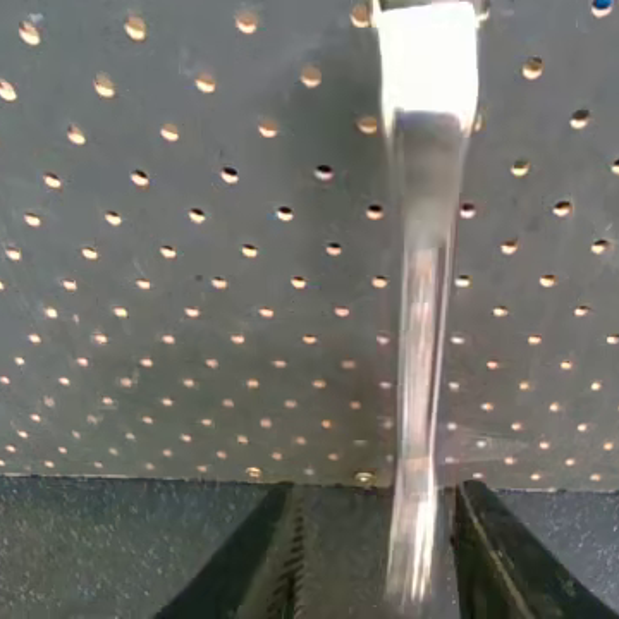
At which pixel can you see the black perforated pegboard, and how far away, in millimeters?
(85,258), 181 millimeters
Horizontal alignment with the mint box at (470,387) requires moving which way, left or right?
Not found.
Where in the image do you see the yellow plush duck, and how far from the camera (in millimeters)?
Can't see any yellow plush duck.
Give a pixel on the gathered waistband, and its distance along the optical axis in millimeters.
Not in this picture.
